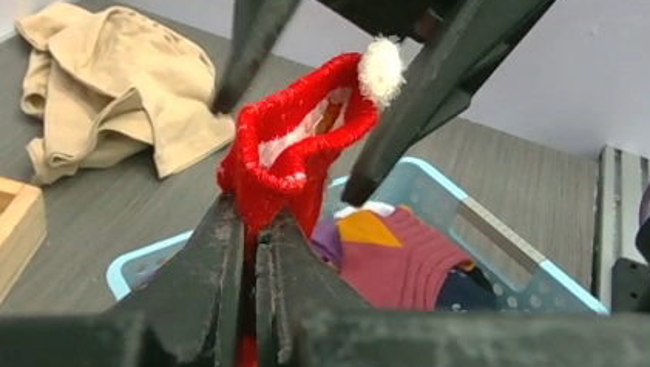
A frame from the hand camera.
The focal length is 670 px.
From the camera's point of view, is pixel column 355, row 219 or pixel column 306, row 13 farther away?
Answer:
Pixel column 306, row 13.
Check whether pixel column 612, row 218 lies at a greater depth than pixel column 446, row 8.
Answer:
Yep.
Give me the depth of pixel column 531, row 76.
Answer:
About 80.8 cm.
How far into the scene is pixel column 596, row 151, counting from the camera?
Answer:
About 84.0 cm.
